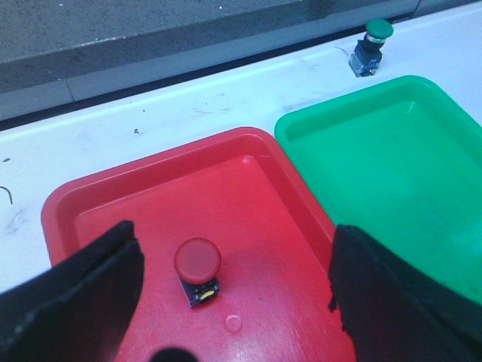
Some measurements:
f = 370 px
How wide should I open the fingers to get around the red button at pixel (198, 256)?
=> roughly 3.6 cm
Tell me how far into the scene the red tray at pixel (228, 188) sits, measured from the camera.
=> 42.6 cm from the camera.
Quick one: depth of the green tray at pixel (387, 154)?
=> The green tray at pixel (387, 154) sits about 47.9 cm away.
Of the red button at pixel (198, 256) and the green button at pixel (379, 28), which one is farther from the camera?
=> Probably the green button.
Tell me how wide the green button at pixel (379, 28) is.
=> I'd estimate 3.6 cm.
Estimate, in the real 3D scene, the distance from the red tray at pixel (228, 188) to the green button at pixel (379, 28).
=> That's roughly 31.0 cm.
